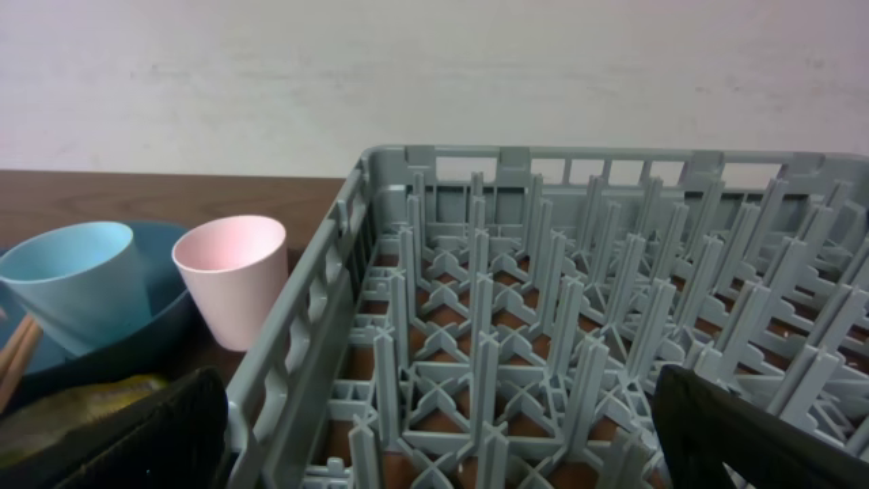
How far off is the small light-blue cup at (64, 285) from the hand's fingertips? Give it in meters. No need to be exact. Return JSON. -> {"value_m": 0.28}
